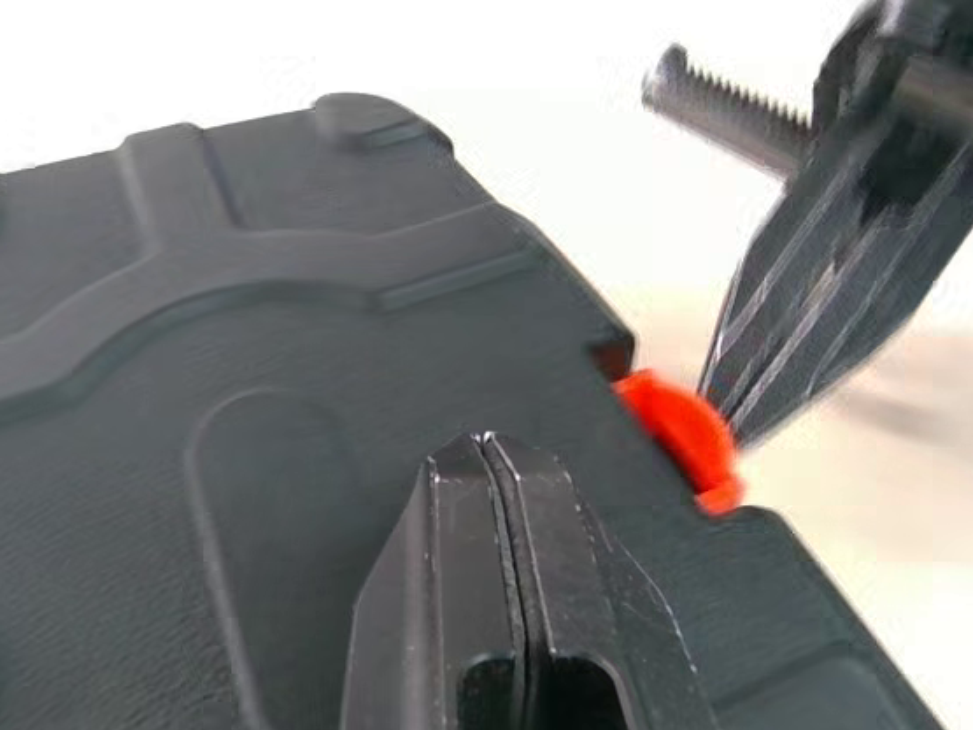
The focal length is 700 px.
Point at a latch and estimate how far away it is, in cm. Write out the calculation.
Pixel: (677, 430)
Opposite edges: (642, 368), (741, 502)
Apparent span = sqrt((741 - 642)^2 + (502 - 368)^2) = 167 px
Actual span: about 2.9 cm
Depth = focal length * actual span / apparent span = 700 * 2.9 / 167 = 12.2 cm
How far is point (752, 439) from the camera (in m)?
0.13
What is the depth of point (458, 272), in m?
0.14
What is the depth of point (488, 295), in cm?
13.4
